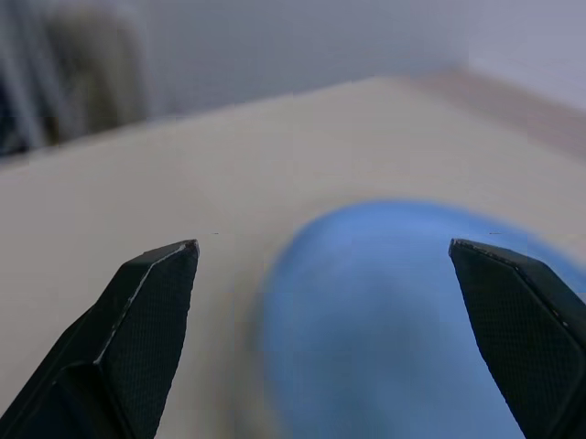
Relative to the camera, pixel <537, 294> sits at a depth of 70 millimeters.
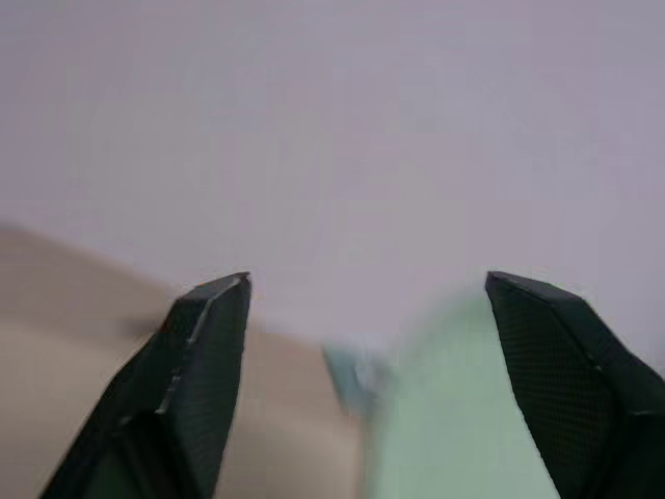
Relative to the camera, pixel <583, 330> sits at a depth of 68 millimeters.
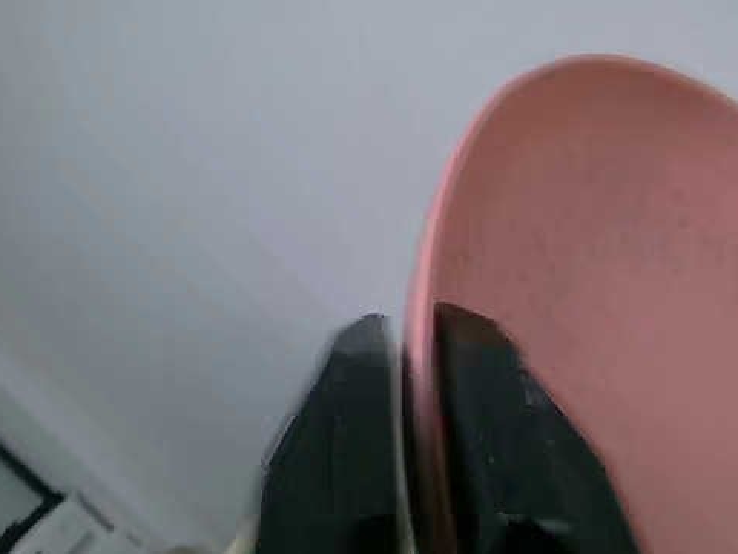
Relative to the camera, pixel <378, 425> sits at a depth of 67 millimeters.
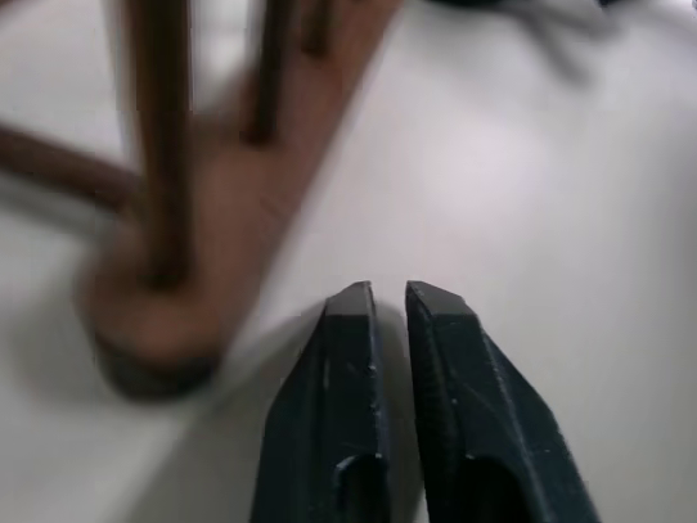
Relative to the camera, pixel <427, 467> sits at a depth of 73 millimeters.
